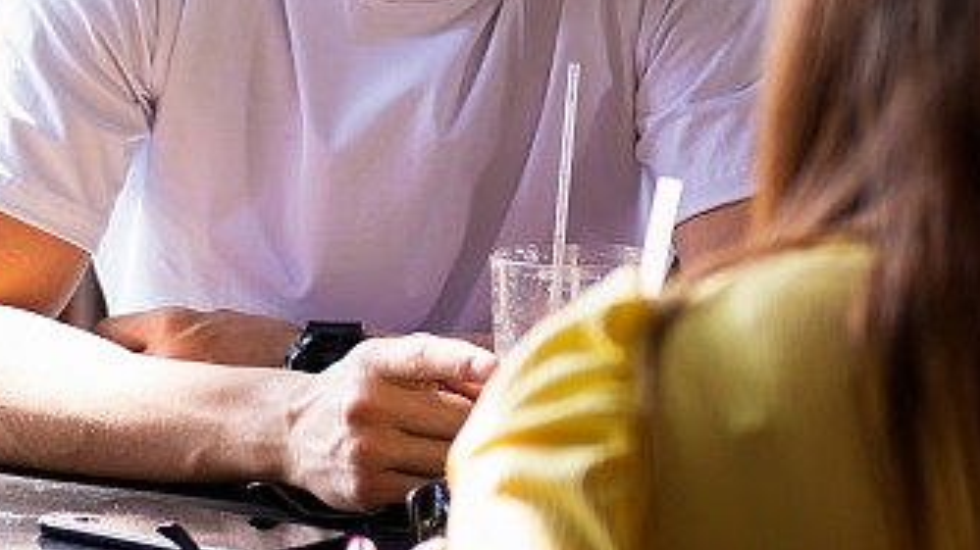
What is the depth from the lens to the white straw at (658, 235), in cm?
157.2
